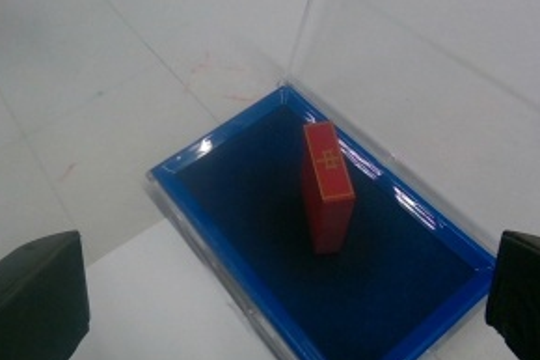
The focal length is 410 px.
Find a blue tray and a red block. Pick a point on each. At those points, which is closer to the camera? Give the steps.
Blue tray: at (265, 304), depth ≈ 15.5 cm
Red block: at (326, 187), depth ≈ 12.8 cm
Depths: 12.8 < 15.5
Closer: red block
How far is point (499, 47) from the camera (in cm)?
22.7
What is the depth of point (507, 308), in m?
0.086
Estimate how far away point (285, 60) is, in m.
0.238
